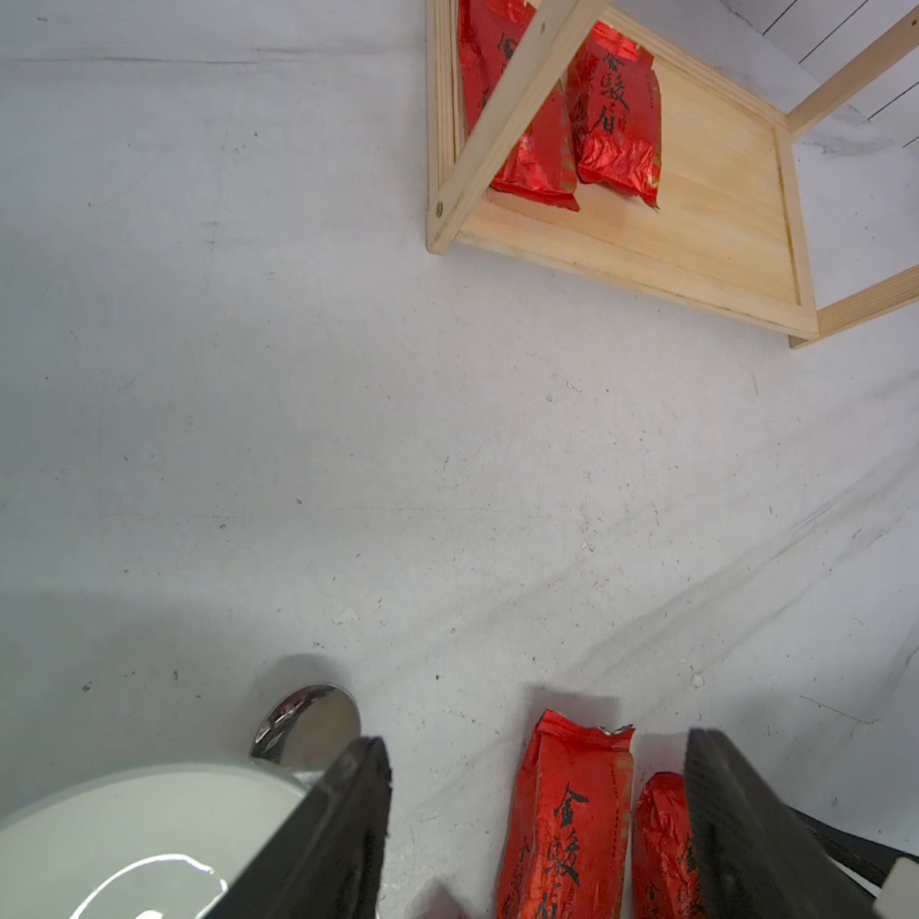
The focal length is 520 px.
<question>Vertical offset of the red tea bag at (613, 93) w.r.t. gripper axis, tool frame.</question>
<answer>up: 12.8 cm</answer>
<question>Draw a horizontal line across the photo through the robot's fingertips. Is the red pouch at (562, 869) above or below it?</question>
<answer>below</answer>
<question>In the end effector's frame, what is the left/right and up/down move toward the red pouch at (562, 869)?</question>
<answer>right: 1.6 cm / down: 14.7 cm</answer>
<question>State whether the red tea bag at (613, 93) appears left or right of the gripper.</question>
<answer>right</answer>
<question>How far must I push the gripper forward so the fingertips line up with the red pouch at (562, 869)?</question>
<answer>5.6 cm</answer>
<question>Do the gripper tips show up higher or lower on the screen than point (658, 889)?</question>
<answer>higher</answer>
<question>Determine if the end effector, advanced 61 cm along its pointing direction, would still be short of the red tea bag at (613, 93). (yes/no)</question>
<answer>no</answer>
